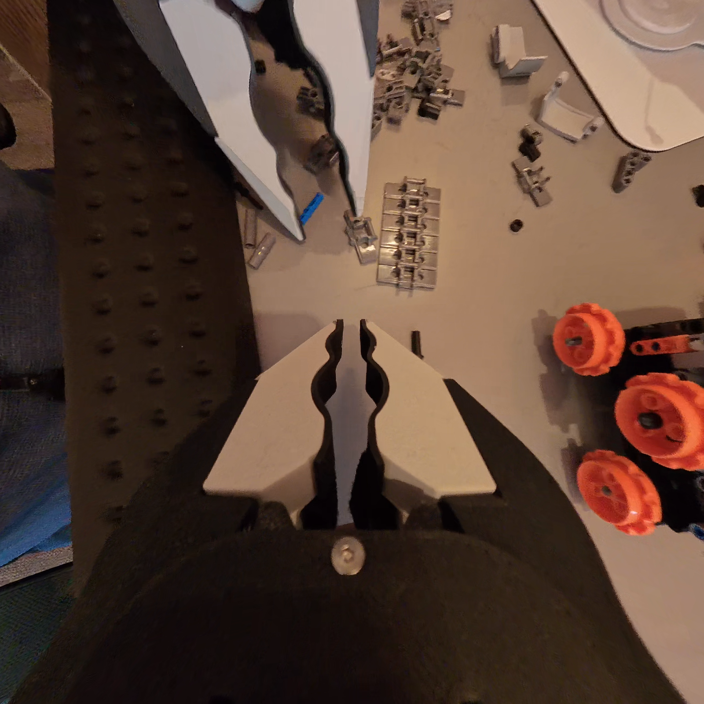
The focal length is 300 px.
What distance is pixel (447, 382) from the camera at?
94mm
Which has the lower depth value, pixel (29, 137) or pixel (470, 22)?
pixel (470, 22)
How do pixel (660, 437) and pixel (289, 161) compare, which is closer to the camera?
pixel (660, 437)
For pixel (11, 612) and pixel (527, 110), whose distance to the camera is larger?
pixel (11, 612)
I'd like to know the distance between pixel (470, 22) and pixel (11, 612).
635mm
